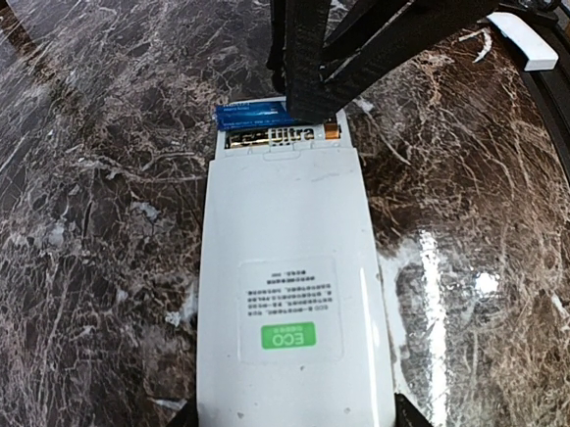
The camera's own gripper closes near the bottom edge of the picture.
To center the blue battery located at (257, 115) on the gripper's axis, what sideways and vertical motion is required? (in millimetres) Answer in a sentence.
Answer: The in-plane displacement from the gripper axis to the blue battery located at (257, 115) amounts to 16 millimeters to the left and 79 millimeters up.
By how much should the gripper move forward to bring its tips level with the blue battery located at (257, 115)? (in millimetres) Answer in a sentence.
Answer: Measured along the approach axis, the fingertips are short of the blue battery located at (257, 115) by 71 millimeters.
